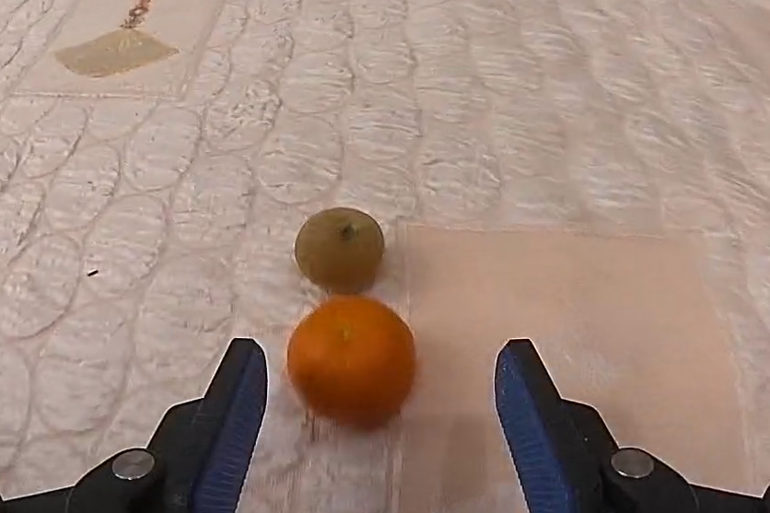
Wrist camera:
How far back from the lens is the brown fruit located at (339, 245)? -> 0.156m
Estimate the camera's range to the orange located at (349, 356). -> 0.128m
What does the brown fruit located at (339, 245) measure across? -> 0.025m
Tell me if the orange located at (349, 356) is wider than 0.02m. Reply YES or NO. -> YES
